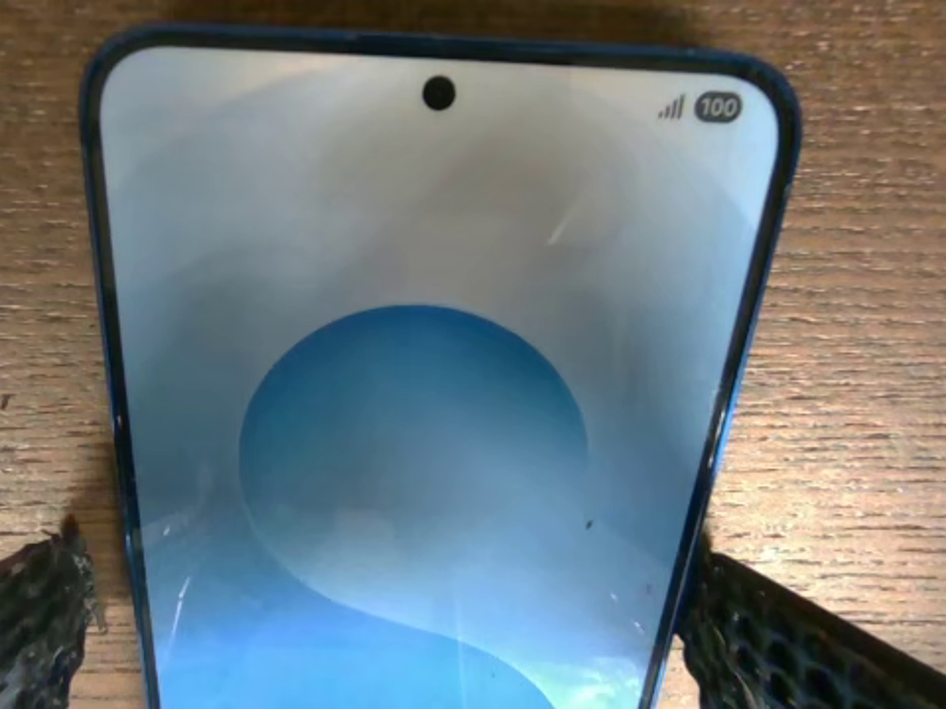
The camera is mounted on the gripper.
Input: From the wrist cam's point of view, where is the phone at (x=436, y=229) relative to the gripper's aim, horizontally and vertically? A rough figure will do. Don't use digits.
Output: right one centimetre, up five centimetres
